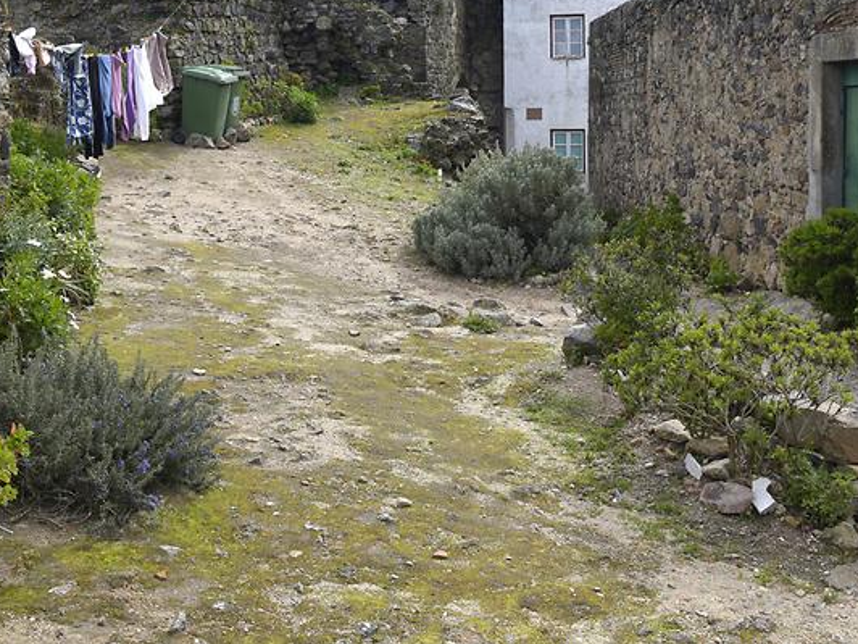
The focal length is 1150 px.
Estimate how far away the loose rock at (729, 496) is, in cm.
491.8
